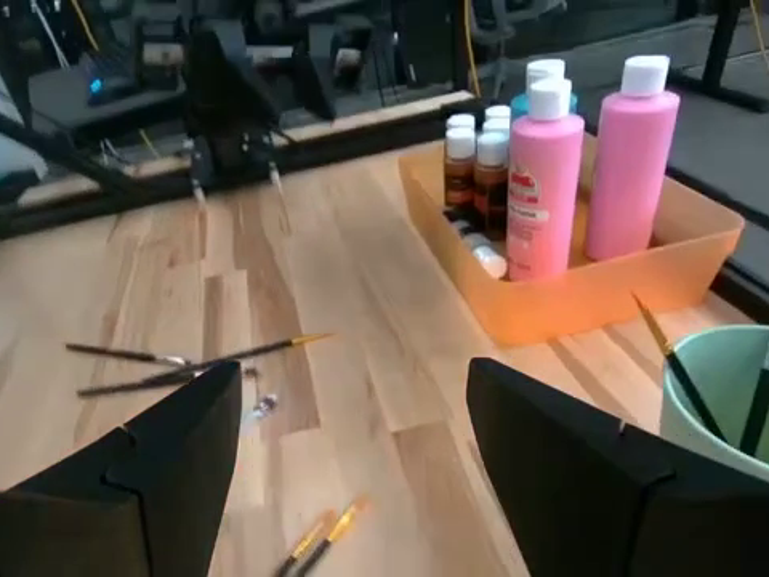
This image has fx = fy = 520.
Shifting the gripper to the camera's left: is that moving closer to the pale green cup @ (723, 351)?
no

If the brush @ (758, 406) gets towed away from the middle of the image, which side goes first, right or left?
right

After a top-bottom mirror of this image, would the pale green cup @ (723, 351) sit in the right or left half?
right

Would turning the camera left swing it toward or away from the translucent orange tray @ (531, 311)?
away from

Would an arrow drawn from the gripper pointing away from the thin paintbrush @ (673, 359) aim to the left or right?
left

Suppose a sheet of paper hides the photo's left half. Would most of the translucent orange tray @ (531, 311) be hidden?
no

